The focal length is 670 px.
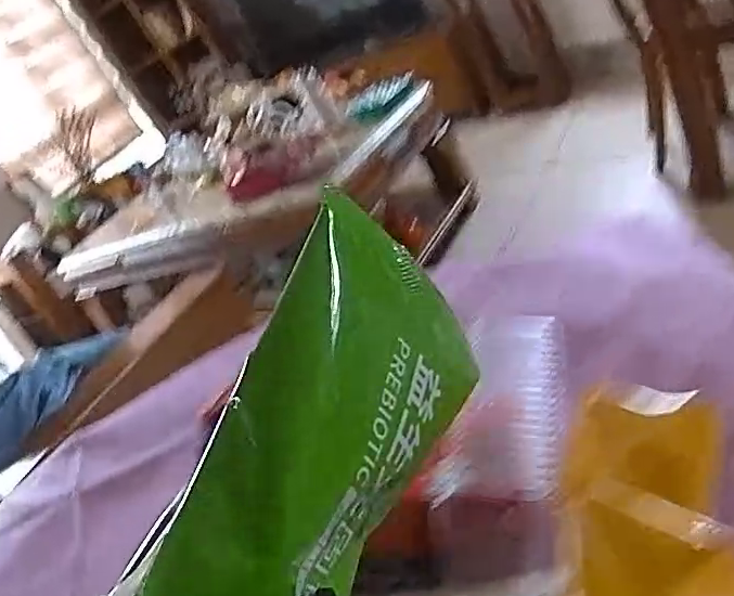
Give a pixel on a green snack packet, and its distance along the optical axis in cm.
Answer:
(295, 530), 11.7 cm

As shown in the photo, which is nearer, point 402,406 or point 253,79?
point 402,406

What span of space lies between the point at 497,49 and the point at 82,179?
2.352 meters

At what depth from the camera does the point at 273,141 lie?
6.932 ft

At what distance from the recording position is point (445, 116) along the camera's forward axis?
3186mm

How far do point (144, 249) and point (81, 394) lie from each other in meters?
1.211

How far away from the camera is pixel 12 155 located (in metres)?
3.451

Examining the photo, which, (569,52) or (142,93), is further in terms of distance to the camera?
(142,93)

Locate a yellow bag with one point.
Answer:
(642, 541)

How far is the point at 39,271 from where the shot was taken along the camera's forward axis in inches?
106.41

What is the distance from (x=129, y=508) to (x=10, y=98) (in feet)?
12.894

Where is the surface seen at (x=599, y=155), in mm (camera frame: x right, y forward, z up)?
(833, 2253, 531)

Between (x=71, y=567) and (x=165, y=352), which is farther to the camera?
(x=165, y=352)

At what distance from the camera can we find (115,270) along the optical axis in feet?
7.511

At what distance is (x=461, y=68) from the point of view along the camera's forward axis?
303.0 centimetres

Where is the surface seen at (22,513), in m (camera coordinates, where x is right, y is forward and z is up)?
(-0.229, 0.386, -0.139)

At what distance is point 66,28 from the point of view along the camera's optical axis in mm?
3850

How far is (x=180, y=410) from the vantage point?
40.3cm

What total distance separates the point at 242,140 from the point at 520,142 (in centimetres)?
111.4
